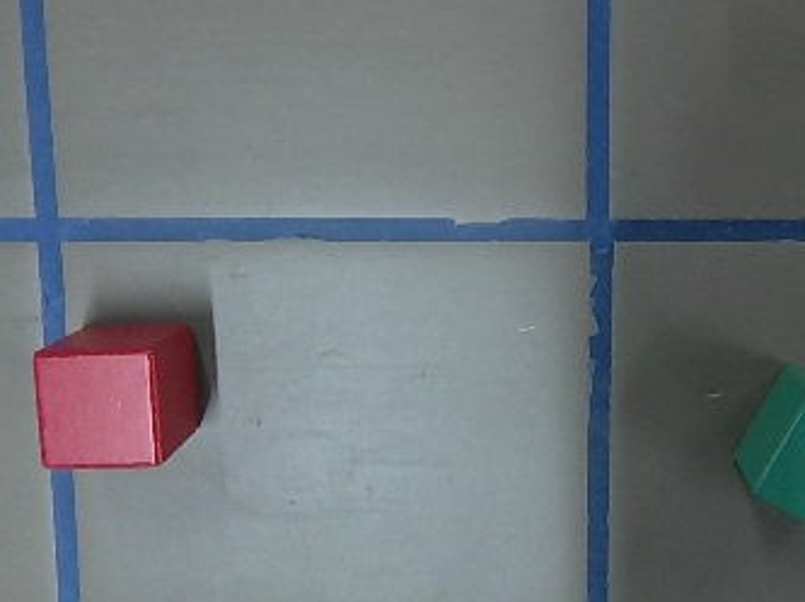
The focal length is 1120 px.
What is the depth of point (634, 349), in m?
0.49
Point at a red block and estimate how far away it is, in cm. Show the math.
Position in the image: (117, 390)
Edge pixels: (38, 401), (202, 393)
Apparent size = sqrt((202 - 38)^2 + (401 - 393)^2) = 164 px
True size: about 6.8 cm
Depth = focal length * true size / apparent size = 1120 * 6.8 / 164 = 46.4 cm
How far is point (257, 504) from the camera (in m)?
0.50
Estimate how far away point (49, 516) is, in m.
0.50
